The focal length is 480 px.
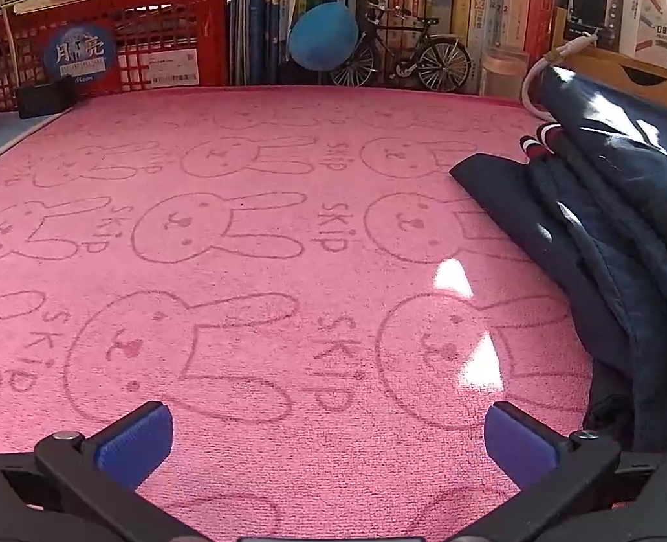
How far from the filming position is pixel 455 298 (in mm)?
234

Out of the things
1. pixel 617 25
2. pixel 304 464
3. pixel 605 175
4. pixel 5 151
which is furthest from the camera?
pixel 617 25

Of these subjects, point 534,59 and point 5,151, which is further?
point 534,59

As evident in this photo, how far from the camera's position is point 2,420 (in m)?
0.161

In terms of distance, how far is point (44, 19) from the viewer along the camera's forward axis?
0.444 m

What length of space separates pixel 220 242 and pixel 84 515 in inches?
8.23

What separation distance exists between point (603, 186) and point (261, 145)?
0.259m

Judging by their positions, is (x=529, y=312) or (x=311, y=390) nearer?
(x=311, y=390)

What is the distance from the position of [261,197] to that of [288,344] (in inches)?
5.17

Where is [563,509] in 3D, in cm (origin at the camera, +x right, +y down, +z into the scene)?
(3.8, 3.9, 6.6)

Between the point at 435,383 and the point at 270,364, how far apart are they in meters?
0.069

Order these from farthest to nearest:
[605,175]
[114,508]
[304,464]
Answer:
1. [605,175]
2. [304,464]
3. [114,508]

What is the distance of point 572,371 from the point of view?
7.72 inches

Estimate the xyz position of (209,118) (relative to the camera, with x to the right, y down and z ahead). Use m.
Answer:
(-0.117, -0.145, 0.436)

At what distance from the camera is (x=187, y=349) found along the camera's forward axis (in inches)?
7.97

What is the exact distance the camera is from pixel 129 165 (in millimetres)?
350

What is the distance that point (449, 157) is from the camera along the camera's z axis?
1.229 ft

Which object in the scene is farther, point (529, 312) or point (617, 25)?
point (617, 25)

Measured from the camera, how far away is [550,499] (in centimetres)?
6.9

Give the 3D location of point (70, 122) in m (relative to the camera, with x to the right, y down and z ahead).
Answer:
(-0.281, -0.162, 0.448)

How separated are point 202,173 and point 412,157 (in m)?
0.161

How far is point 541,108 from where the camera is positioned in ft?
1.651

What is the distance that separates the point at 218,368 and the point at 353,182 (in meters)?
0.179
